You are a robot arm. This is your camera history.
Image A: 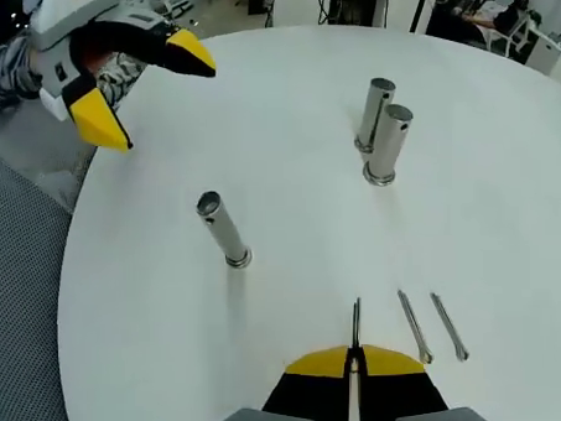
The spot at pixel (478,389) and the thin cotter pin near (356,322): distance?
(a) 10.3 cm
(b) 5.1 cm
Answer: a
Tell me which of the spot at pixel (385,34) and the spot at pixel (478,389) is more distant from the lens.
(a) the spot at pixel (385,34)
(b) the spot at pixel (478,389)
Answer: a
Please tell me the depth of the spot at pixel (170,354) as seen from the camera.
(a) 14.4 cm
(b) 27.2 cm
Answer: a
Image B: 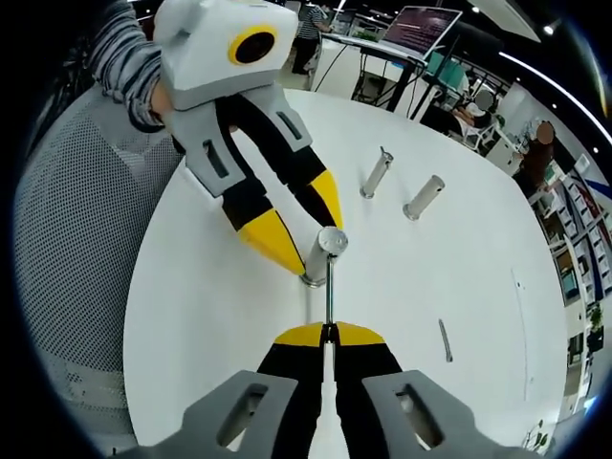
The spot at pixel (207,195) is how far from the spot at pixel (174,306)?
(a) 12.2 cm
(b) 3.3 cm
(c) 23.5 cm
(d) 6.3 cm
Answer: a
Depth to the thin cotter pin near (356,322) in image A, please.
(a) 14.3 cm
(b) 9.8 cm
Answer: a
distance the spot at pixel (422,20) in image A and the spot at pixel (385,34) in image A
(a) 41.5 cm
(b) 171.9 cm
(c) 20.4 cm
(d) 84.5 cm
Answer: b
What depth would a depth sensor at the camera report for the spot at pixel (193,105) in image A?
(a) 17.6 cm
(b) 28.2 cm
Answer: b
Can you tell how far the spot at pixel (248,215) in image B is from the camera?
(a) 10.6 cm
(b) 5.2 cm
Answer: a
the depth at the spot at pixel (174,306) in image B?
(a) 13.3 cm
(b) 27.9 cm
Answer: a
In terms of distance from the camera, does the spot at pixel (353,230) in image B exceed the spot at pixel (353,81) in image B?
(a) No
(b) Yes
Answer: a
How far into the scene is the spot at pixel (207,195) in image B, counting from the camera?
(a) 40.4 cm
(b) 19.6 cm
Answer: b
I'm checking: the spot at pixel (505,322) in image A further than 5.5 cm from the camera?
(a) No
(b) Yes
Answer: b
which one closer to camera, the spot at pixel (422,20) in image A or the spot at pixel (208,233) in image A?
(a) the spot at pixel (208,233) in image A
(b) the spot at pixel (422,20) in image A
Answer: a
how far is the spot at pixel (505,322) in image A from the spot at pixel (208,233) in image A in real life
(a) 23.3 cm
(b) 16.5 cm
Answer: a
